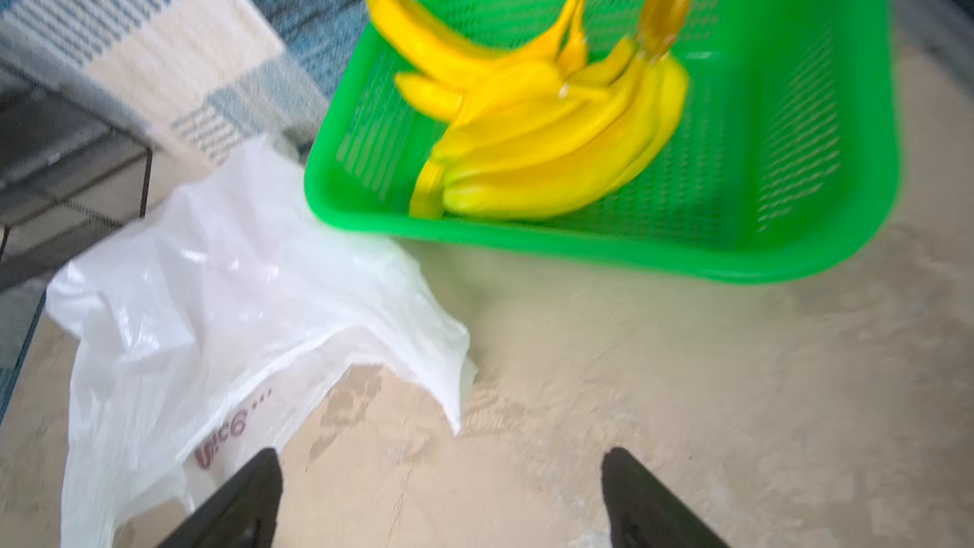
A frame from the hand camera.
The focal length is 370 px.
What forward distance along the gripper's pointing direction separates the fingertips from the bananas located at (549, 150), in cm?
22.8
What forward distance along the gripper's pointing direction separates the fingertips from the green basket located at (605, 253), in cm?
12.9
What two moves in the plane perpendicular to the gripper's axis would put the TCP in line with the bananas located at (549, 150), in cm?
8.0 to the right; 3.4 up
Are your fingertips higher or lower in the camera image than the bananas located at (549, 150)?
lower
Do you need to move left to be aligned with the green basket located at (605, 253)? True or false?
false
